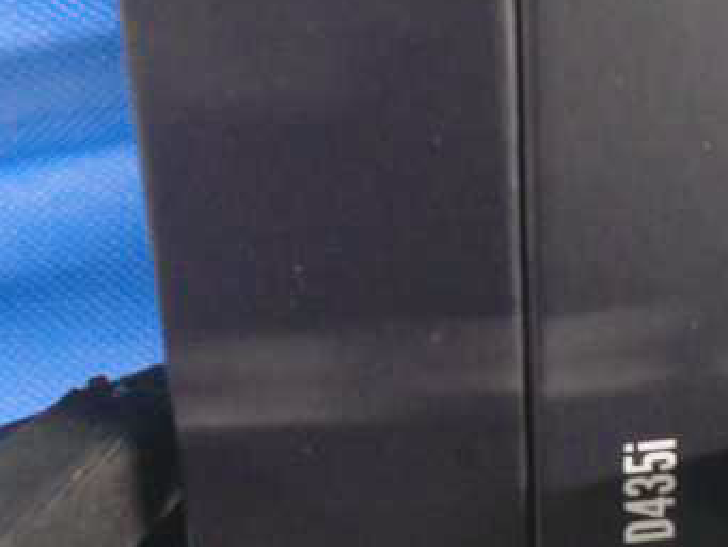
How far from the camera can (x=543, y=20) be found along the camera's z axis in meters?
0.107

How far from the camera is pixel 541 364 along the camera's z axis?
0.115 meters

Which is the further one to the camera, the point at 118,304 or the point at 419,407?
the point at 118,304

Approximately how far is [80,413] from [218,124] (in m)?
0.036

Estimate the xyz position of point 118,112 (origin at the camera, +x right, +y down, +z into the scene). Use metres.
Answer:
(-0.035, -0.023, 0.199)

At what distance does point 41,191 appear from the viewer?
0.659 feet

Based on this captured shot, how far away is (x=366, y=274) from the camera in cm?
11.3

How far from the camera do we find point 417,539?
119mm

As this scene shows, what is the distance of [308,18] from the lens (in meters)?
0.107

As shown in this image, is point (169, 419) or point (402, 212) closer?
point (402, 212)

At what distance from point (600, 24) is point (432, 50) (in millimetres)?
14

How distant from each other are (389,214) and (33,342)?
108 millimetres

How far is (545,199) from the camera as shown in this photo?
112mm

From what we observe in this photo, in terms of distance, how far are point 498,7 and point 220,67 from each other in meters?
0.022

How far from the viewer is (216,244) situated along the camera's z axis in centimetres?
11.2

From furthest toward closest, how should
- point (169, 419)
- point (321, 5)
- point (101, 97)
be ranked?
point (101, 97), point (169, 419), point (321, 5)

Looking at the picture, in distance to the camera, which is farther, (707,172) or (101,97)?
(101,97)

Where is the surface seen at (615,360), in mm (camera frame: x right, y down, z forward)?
(22, 7, 116)

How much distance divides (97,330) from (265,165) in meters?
0.102

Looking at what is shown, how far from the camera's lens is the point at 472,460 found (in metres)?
0.118

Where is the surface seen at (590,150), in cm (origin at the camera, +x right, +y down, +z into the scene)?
(1.8, -1.0, 11.0)

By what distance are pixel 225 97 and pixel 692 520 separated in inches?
2.17

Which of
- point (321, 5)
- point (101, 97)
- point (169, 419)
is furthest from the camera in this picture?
point (101, 97)
